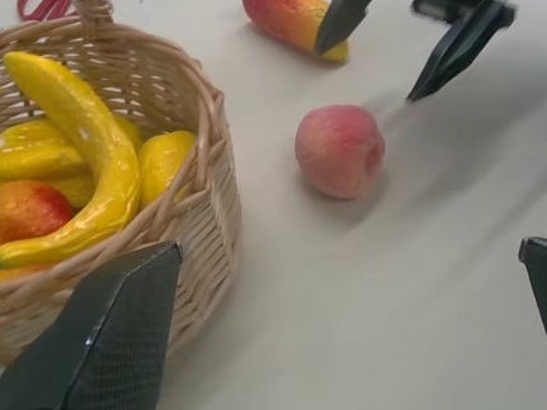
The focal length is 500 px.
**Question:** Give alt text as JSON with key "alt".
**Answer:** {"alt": "A wicker basket of artificial-looking fruit on a pale surface, with more fruit beside it and dark gripper fingers in view"}

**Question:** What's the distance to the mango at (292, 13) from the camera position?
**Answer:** 404 millimeters or so.

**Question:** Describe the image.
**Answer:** Dark gripper fingers are seen around a pale surface with a wicker basket of yellow and red fruit, a pinkish-red round fruit and a red and yellow fruit.

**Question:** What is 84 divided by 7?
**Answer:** 84 divided by 7 is 12.

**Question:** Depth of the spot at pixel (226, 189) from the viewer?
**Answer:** The camera is 250 millimeters from the spot at pixel (226, 189).

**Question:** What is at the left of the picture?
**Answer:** It is a wicker basket holding fruit.

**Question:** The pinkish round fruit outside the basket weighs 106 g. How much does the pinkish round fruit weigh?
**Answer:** It weighs 106 g.

